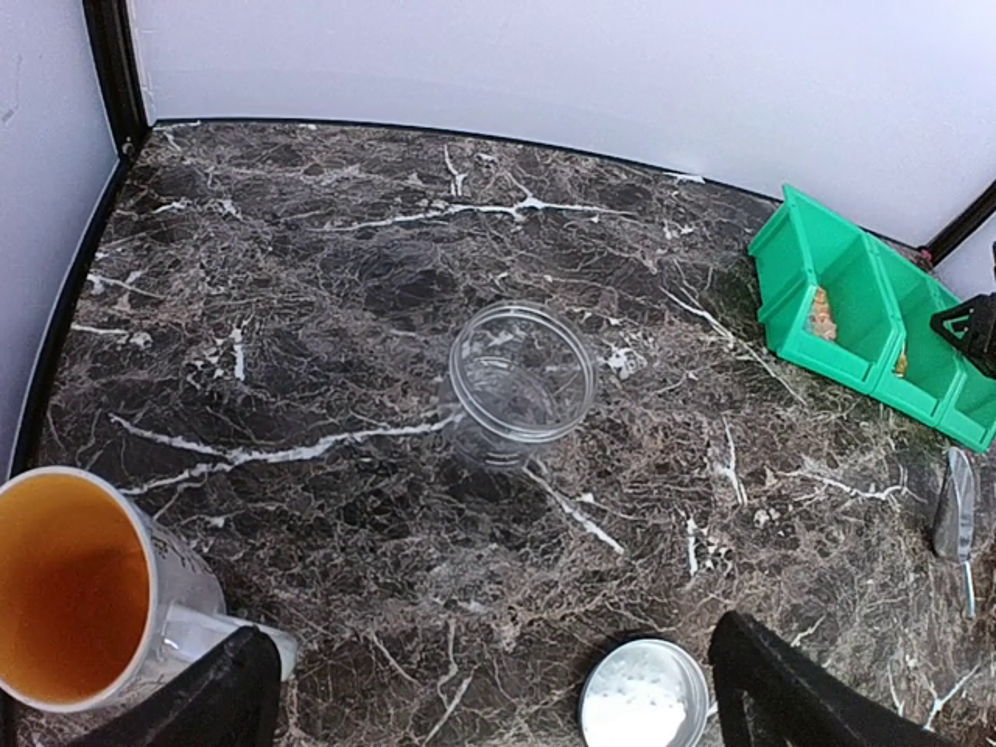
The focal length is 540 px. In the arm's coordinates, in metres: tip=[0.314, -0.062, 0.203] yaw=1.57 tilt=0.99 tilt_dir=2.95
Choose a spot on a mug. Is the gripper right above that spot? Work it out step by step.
Mug: pixel (112, 606)
Where the gripper would land: (398, 662)
Error right in the picture ≈ -0.157 m
Error up in the picture ≈ 0.008 m
Picture right, in the arm's axes = (cos(yaw), sin(yaw)) = (cos(1.57), sin(1.57)) = (0.001, 1.000)
Picture up, in the arm's axes = (-sin(yaw), cos(yaw)) = (-1.000, 0.001)
Move = error right × picture right + error up × picture up = -0.157 × (0.001, 1.000) + 0.008 × (-1.000, 0.001) = (-0.008, -0.157) m
New position = tip + move = (0.314, -0.062) + (-0.008, -0.157) = (0.306, -0.219) m
Distance to move = √((-0.008)² + (-0.157)²) = 0.157 m
Lined up (within 0.02 m)? 0.157 ≥ 0.02, so no
